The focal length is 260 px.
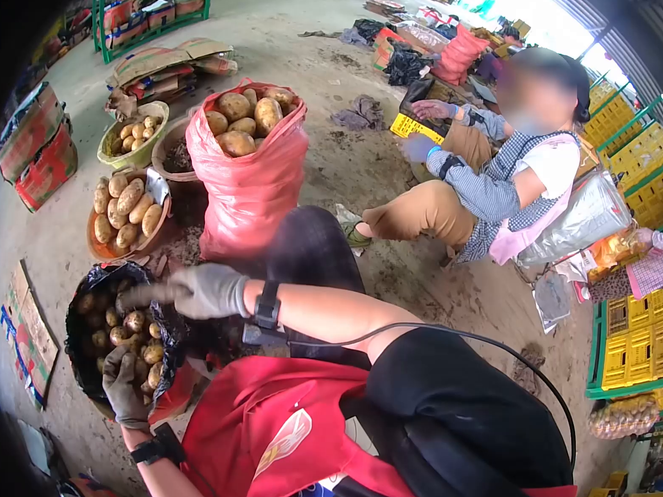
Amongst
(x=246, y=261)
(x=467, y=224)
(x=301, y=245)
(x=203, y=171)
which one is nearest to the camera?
(x=301, y=245)

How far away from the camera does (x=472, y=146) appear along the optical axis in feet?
2.87

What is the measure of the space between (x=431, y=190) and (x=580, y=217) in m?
1.00

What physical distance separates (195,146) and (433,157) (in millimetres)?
576

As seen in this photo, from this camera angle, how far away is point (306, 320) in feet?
1.18

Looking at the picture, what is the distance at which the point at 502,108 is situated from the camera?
1.946ft

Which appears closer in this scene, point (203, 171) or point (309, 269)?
point (309, 269)

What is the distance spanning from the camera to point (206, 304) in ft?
1.15

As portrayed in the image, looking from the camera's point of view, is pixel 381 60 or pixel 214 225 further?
pixel 381 60

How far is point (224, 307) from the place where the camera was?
0.36 metres

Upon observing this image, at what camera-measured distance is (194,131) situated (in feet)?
1.42

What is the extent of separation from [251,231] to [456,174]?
58.1 cm

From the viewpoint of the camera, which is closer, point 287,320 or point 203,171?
point 287,320

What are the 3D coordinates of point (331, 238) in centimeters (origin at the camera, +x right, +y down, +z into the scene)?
(0.0, -1.8, 48.0)

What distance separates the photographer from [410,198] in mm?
593

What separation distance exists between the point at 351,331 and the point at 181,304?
10.88 inches

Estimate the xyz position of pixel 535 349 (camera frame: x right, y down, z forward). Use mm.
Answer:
(1046, 524, 968)

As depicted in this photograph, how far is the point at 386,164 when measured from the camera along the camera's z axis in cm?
125.4

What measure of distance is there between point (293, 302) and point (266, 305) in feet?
0.13

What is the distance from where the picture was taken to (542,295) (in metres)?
1.13

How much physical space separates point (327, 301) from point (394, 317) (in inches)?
3.65

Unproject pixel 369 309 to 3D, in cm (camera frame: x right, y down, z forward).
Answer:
(5.1, 8.3, 34.3)

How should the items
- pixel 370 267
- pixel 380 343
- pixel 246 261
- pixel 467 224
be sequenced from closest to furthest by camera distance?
pixel 380 343, pixel 467 224, pixel 246 261, pixel 370 267
